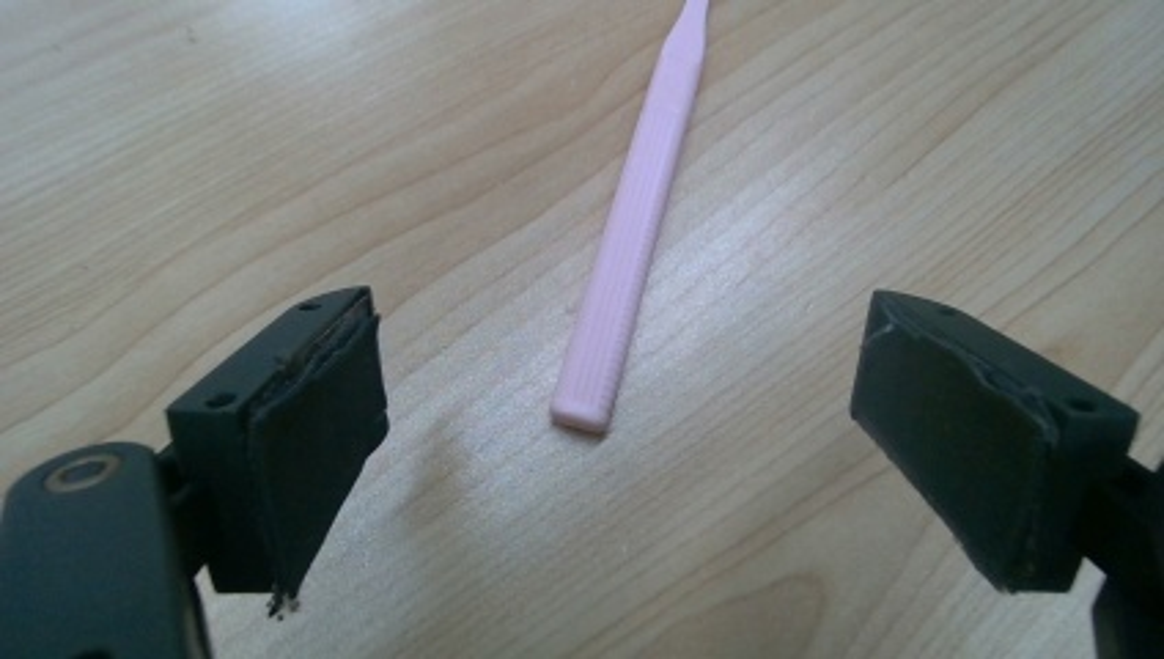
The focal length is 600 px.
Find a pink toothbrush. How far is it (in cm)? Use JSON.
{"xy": [588, 380], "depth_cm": 12.8}
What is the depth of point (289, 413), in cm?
7.1
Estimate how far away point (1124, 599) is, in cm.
6.1
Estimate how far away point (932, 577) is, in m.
0.117
